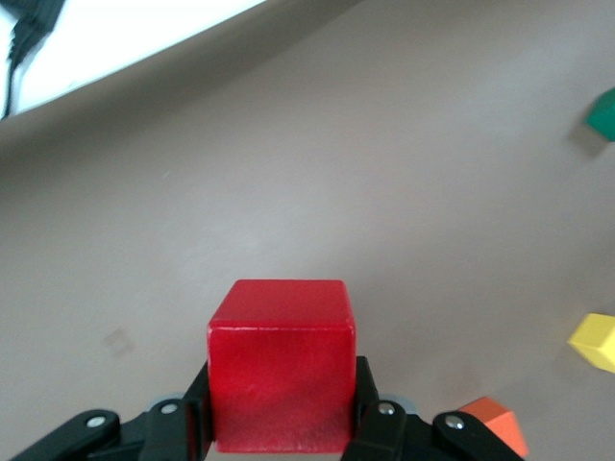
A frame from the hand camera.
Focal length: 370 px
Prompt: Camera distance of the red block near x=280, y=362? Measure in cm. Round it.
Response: 12 cm

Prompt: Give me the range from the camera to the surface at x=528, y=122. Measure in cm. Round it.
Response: 49 cm

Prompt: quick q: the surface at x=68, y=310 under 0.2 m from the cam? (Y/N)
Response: N

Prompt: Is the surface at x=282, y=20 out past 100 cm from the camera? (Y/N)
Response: N

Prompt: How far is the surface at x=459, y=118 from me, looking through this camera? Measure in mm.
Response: 477 mm

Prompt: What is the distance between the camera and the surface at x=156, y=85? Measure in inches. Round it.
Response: 17 in

